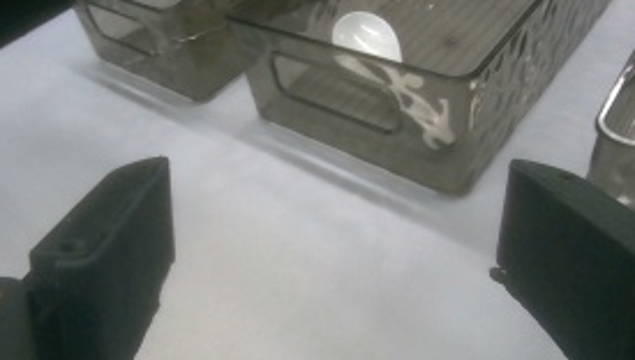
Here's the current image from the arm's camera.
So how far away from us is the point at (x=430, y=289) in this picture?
23.1 cm
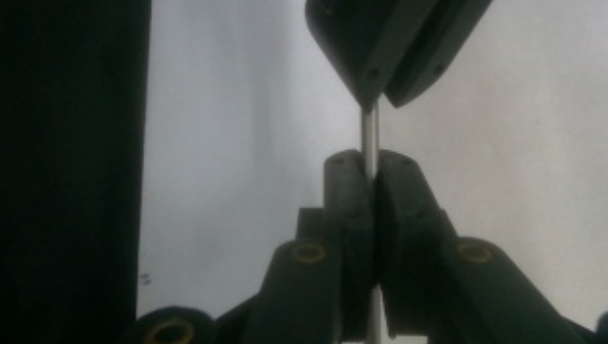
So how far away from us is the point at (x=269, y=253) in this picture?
13.1 cm
